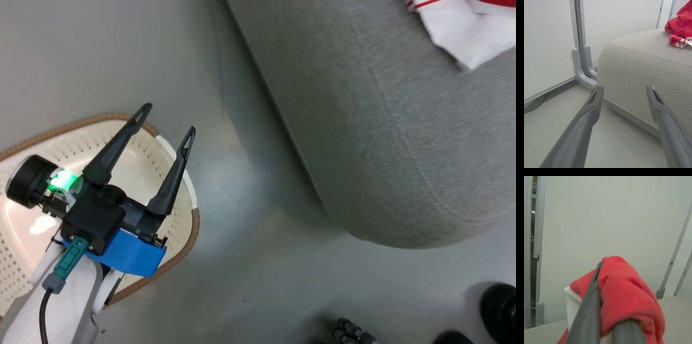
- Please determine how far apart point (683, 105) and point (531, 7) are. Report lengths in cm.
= 59
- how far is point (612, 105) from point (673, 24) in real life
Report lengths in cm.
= 38
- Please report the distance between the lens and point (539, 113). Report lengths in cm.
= 58
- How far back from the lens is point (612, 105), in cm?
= 49
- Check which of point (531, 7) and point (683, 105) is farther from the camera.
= point (531, 7)
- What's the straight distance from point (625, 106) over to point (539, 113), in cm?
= 42
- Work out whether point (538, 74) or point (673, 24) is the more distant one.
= point (538, 74)
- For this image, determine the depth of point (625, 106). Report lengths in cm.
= 41
